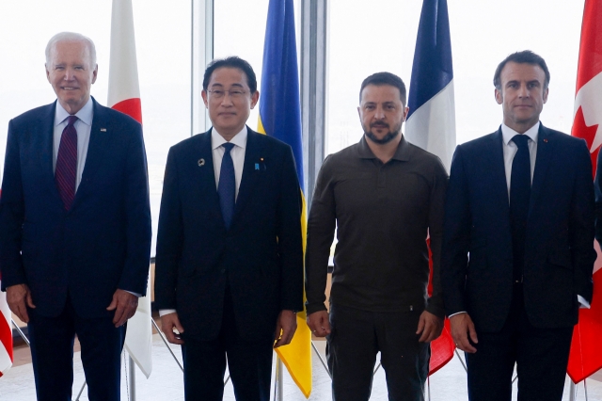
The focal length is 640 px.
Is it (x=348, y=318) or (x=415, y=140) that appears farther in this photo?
(x=415, y=140)

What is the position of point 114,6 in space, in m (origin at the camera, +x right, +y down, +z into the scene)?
(-0.95, -0.99, 3.26)

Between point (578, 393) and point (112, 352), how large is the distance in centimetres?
294

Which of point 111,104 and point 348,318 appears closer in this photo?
point 348,318

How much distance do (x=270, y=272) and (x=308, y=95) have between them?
3493 millimetres

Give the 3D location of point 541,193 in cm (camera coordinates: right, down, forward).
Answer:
(85, -3, 228)

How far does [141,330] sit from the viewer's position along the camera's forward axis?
3.34 meters

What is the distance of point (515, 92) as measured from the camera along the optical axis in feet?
7.78

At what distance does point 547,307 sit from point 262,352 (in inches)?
40.8

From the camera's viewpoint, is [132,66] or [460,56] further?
[460,56]

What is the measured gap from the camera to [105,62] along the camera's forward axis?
16.9 ft

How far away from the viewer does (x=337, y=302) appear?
2.51 m

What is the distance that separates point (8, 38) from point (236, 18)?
1.97m

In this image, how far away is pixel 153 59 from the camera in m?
5.67

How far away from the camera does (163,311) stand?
7.83 ft

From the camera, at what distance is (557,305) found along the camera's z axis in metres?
2.24

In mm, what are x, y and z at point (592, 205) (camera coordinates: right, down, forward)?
(1043, 19, 2301)

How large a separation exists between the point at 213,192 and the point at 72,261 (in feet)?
1.88

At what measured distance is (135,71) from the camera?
3.30 metres

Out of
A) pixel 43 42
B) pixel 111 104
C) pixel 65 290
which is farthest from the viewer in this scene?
pixel 43 42

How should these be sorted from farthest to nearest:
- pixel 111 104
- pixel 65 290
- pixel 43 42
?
pixel 43 42
pixel 111 104
pixel 65 290

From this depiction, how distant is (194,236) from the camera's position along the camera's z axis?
2.37m

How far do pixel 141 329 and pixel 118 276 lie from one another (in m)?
1.01
